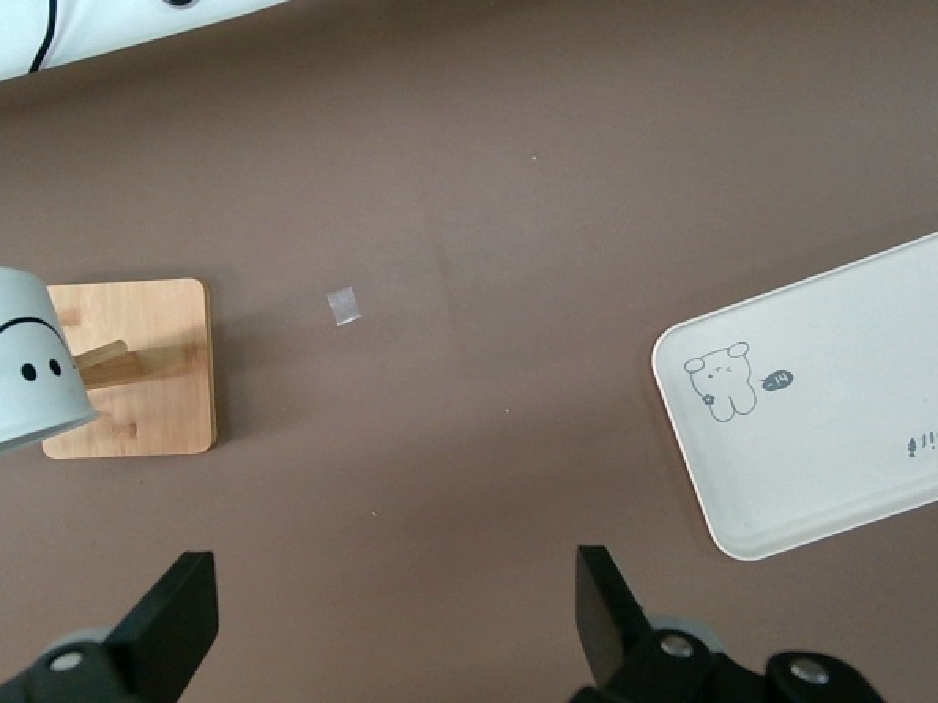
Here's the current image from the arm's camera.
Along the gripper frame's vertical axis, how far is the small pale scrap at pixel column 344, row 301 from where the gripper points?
up: 55 mm
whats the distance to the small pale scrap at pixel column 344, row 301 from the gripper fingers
412 mm
